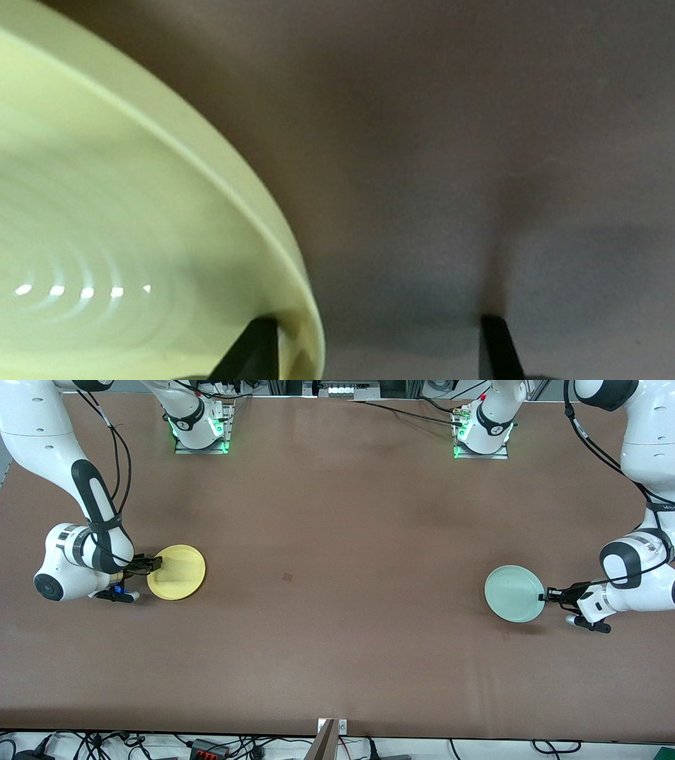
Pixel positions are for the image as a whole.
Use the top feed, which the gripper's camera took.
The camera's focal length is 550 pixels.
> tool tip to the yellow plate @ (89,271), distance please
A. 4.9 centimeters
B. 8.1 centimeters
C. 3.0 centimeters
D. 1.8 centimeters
B.
